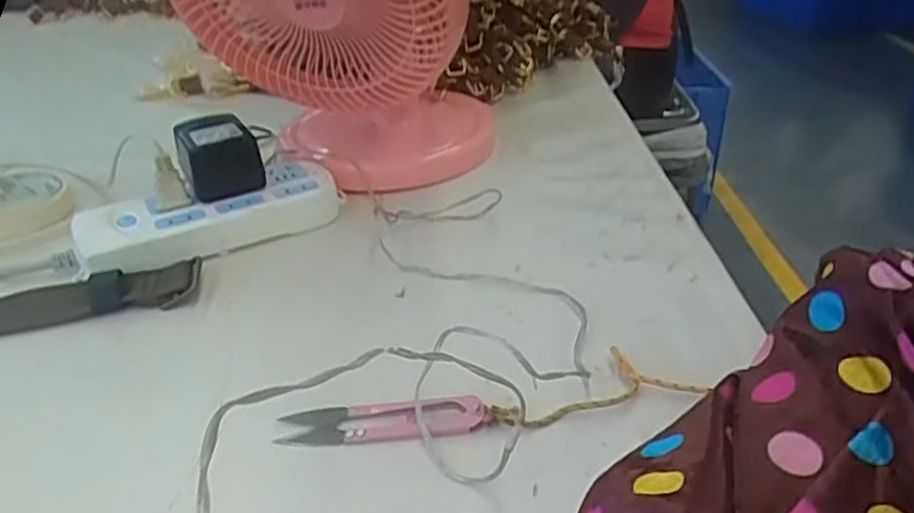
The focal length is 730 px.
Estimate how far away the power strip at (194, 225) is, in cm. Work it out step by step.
Edge pixels: (76, 250), (336, 186)
Real span: about 19.8 cm
Span in pixels = sqrt((336 - 76)^2 + (250 - 186)^2) = 268 px
Depth = focal length * real span / span in pixels = 730 * 19.8 / 268 = 53.9 cm
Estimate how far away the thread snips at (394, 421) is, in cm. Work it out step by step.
Edge pixels: (274, 439), (488, 421)
Real span: about 10.7 cm
Span in pixels = sqrt((488 - 274)^2 + (439 - 421)^2) = 215 px
Depth = focal length * real span / span in pixels = 730 * 10.7 / 215 = 36.3 cm
